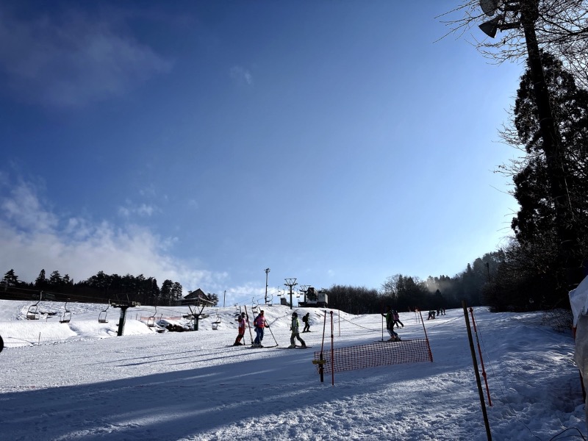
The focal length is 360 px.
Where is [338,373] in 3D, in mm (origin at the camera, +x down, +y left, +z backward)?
(4091, -1187, -9602)

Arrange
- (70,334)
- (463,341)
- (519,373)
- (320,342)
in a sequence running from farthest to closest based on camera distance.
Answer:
(70,334), (320,342), (463,341), (519,373)

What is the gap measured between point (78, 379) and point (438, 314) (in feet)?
202

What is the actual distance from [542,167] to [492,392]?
6.33m

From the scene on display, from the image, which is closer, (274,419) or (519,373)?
(274,419)

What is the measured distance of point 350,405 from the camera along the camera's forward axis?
21.4ft

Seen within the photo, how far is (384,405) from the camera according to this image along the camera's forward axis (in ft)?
21.0

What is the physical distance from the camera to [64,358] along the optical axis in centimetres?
1405

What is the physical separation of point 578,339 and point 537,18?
4.02m

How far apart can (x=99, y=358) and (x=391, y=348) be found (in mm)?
11206

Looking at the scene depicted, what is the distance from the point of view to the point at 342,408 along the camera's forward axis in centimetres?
638

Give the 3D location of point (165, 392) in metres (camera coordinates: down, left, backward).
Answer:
(3.79, 2.83, -7.94)

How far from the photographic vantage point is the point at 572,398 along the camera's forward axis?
6008 mm

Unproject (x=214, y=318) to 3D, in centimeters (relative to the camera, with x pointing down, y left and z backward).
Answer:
(1334, 1074, -4891)

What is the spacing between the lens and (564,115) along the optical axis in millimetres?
11055

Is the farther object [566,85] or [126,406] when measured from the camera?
[566,85]

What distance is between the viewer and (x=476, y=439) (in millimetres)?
4758

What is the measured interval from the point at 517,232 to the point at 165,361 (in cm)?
1585

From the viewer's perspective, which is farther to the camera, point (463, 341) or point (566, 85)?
point (463, 341)

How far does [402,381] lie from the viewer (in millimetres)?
8070

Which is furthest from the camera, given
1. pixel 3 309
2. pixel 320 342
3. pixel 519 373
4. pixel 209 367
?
pixel 3 309

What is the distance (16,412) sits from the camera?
6352mm

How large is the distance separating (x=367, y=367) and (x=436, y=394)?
11.8 ft
